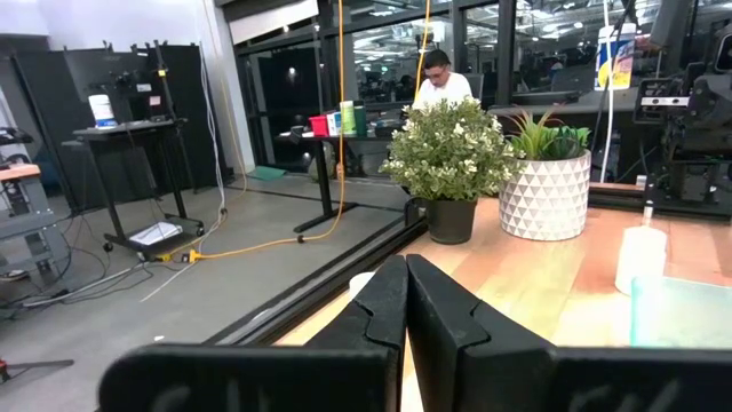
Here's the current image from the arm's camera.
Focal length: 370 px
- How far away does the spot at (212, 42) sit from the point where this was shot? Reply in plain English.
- The distance between the camera and the spot at (212, 42) comes out to 4.74 m.
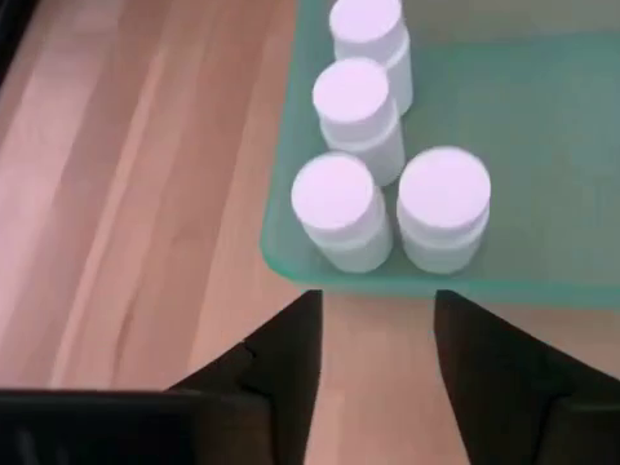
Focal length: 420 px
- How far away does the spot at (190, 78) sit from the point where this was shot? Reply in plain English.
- The distance between the camera and the spot at (190, 78) comes out to 0.32 m.
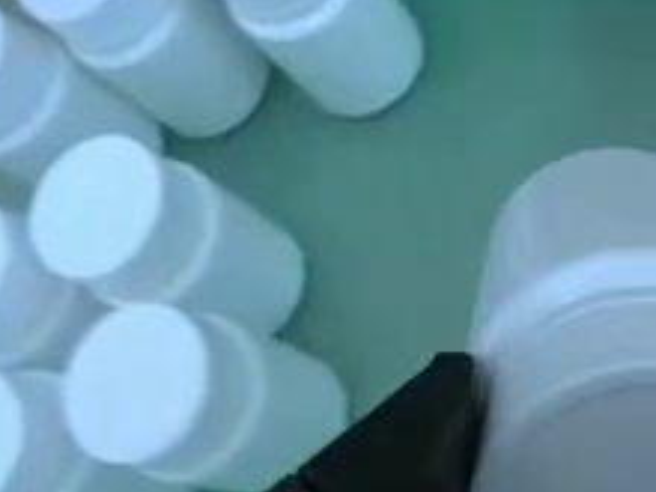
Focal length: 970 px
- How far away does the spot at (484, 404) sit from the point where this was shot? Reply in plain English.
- The distance between the camera and the spot at (484, 404) comes out to 0.09 m.
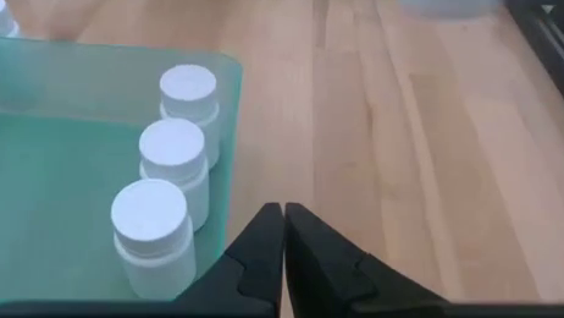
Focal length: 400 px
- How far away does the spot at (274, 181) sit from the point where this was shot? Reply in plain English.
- The distance between the camera and the spot at (274, 181) comes out to 0.29 m.
